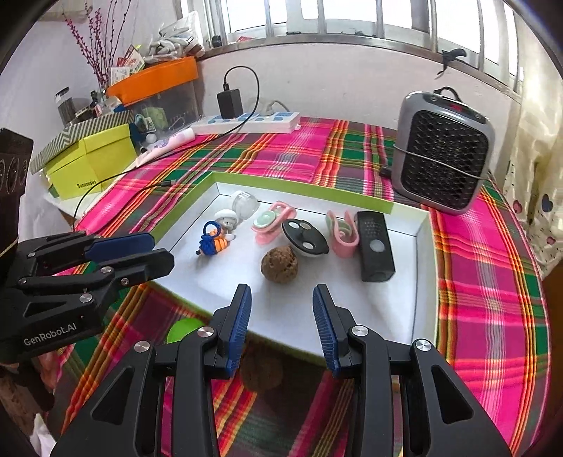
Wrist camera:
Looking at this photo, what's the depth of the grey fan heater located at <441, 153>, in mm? ~165 millimeters
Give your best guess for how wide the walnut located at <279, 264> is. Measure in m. ~0.029 meters
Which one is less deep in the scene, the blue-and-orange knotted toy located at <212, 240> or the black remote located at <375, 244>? the black remote
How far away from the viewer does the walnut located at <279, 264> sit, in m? ~0.158 meters
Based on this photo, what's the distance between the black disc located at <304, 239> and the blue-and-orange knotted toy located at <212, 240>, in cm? ~8.3 centimeters
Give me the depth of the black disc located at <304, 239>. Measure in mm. ~178 millimeters
